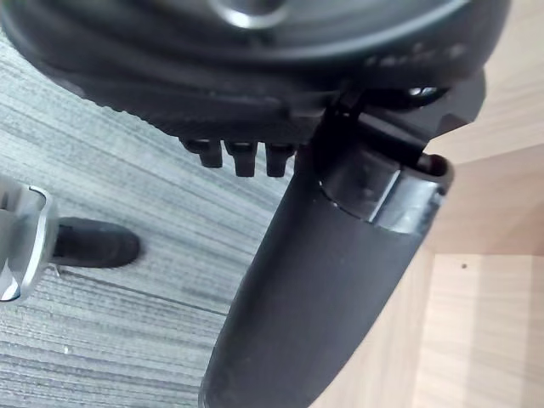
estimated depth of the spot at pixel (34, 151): 36.6 centimeters.
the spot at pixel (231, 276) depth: 48.6 centimeters.
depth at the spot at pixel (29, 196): 13.8 centimeters.
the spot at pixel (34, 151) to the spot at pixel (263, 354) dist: 48.6 centimeters.
